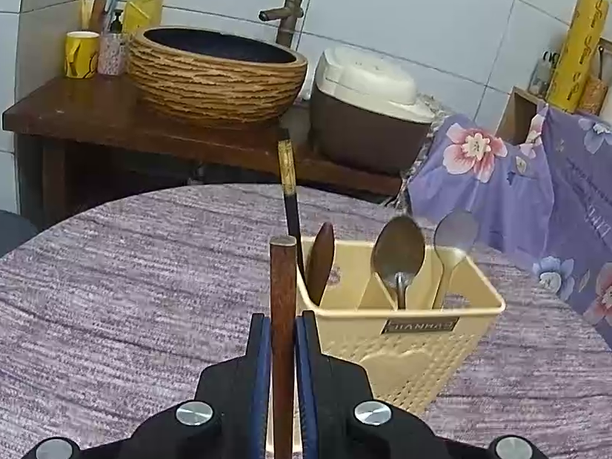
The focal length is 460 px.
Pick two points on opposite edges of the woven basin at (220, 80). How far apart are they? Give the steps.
Physical size ~ 34.1 cm
Edge pixels: (128, 62), (298, 92)
Size in pixels = sqrt((298 - 128)**2 + (92 - 62)**2) = 173 px
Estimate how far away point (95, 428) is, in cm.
28.7
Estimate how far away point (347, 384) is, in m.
0.086
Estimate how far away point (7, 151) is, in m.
0.835
